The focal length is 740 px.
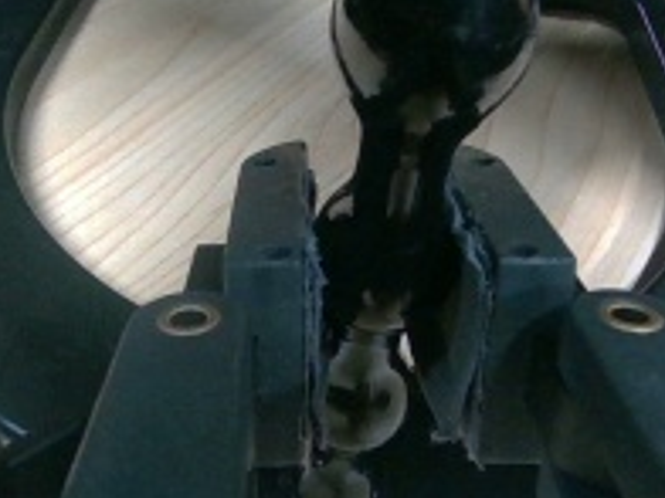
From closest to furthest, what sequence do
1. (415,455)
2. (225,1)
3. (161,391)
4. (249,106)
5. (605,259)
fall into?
(161,391) < (415,455) < (605,259) < (249,106) < (225,1)

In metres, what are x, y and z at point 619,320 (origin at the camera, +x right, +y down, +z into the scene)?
(0.030, 0.007, 0.078)

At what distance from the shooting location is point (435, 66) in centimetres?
7.3

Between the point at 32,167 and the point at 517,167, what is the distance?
13.5 centimetres

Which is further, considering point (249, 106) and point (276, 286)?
point (249, 106)

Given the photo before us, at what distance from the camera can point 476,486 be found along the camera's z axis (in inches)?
4.60

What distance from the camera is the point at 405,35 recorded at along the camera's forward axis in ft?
0.236

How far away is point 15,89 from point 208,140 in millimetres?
56

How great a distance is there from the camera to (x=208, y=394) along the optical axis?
0.217 feet

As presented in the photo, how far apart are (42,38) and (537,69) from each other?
0.160m

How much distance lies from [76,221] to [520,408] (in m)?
0.132

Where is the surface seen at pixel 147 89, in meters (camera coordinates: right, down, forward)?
(-0.056, -0.049, 0.222)

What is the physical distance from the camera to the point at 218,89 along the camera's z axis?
22.5 centimetres

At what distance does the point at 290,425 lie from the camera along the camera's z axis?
0.284 feet

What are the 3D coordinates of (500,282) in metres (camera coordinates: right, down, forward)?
(0.018, 0.004, 0.082)

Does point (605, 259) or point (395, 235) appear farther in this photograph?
point (605, 259)

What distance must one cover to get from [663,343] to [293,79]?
6.95 inches

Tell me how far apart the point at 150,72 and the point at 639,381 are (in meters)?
0.192

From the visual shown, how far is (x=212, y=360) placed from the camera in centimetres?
7.1

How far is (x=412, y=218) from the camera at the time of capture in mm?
88

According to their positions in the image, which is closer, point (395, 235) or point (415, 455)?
point (395, 235)

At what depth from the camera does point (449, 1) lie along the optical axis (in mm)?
69

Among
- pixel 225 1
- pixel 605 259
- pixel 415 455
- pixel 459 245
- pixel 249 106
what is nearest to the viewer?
pixel 459 245
